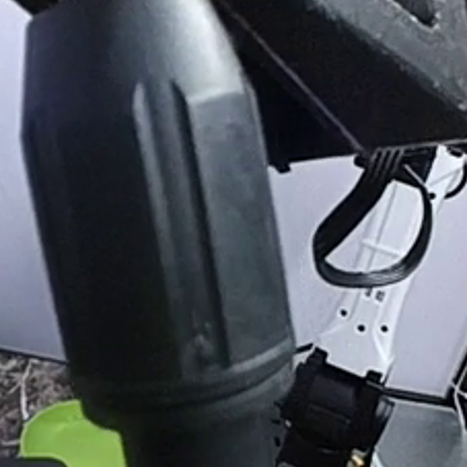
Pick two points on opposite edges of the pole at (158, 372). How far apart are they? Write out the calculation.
Physical span ≈ 2.2 cm
Endpoints: (75, 387), (294, 350)
Span in the image = √((294 - 75)² + (387 - 350)²) = 222 px
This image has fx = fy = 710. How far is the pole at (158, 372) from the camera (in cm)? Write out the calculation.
Distance = focal length × physical span / span in the image = 710 × 2.2 / 222 = 7.0 cm
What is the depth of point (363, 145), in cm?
10.2
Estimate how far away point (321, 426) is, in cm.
55.4
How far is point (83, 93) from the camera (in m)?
0.061
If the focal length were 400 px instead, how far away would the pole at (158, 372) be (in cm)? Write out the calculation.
Distance = focal length × physical span / span in the image = 400 × 2.2 / 222 = 4.0 cm
